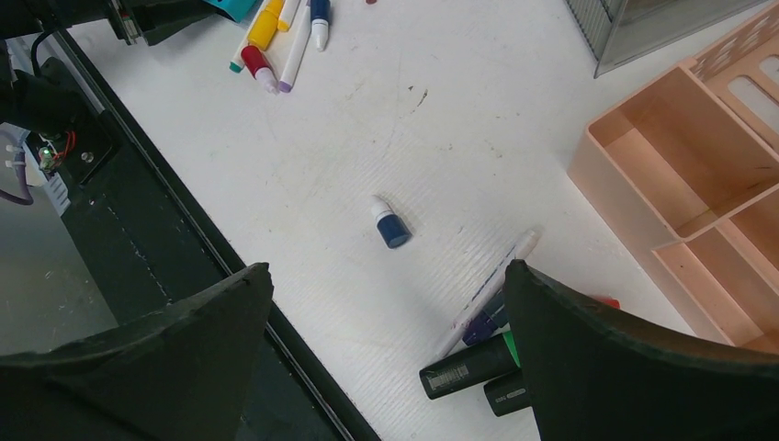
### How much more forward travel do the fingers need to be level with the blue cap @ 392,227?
12.7 cm

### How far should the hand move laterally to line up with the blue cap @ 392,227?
0.3 cm right

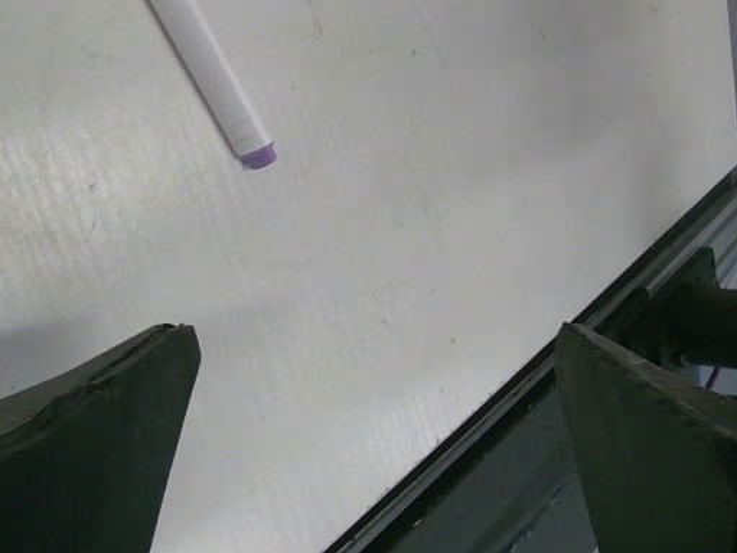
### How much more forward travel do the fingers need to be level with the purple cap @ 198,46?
9.2 cm

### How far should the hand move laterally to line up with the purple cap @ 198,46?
5.4 cm left

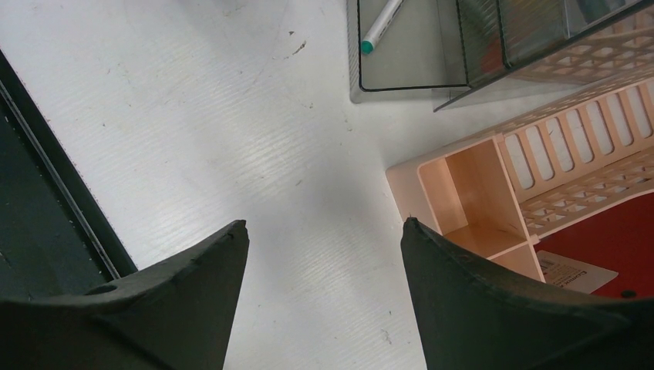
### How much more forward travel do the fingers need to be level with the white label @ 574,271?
3.8 cm

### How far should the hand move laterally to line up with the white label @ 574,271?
20.3 cm right

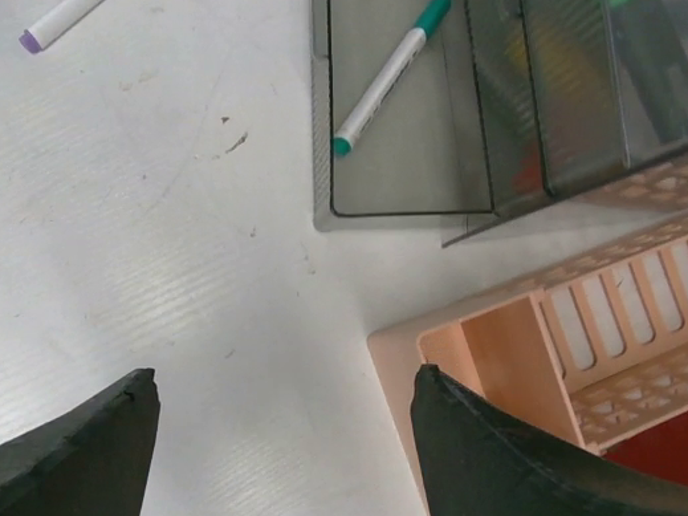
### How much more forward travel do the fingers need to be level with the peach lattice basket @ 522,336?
9.6 cm

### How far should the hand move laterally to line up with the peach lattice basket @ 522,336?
12.1 cm right

